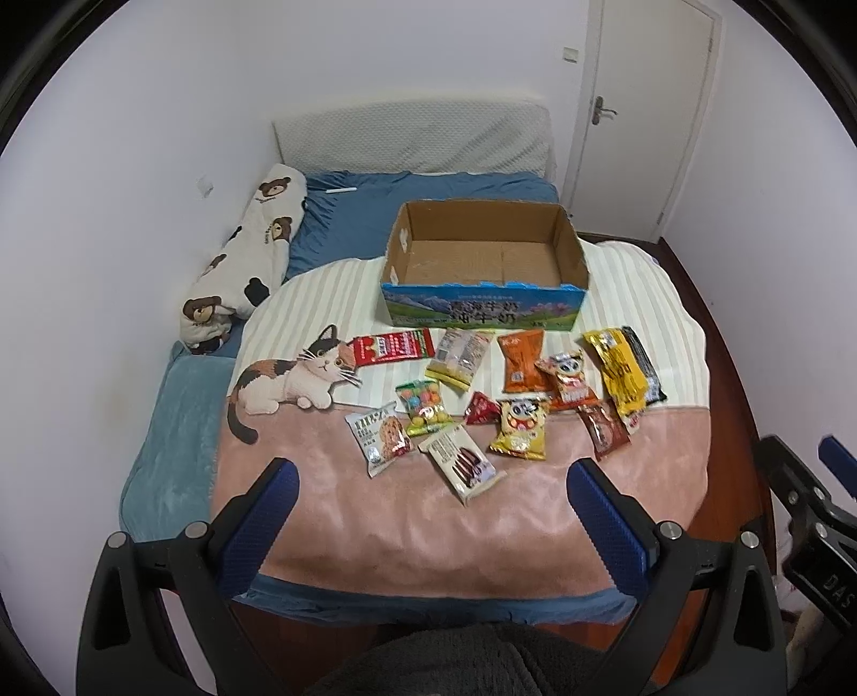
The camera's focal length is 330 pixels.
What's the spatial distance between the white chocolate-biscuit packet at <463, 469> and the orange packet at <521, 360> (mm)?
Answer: Just about 219 mm.
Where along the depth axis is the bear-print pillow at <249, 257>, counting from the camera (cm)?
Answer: That's 104.8 cm.
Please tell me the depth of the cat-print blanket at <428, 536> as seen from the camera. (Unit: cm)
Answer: That's 46.0 cm.
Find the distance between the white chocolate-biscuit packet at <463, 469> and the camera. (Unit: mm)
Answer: Close to 493 mm.
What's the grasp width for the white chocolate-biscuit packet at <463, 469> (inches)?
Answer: Close to 2.7 in.
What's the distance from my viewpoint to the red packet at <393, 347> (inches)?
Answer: Somewhere near 23.4 in.
